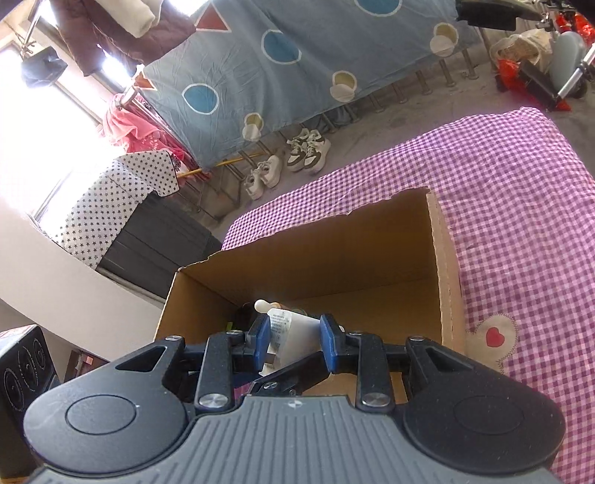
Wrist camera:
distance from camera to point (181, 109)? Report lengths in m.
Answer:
1.31
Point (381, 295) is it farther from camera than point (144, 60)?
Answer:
No
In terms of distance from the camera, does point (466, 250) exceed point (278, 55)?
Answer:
No
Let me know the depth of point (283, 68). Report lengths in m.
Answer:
1.10
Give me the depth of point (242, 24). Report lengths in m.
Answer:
0.92
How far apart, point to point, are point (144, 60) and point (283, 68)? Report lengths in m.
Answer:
0.65
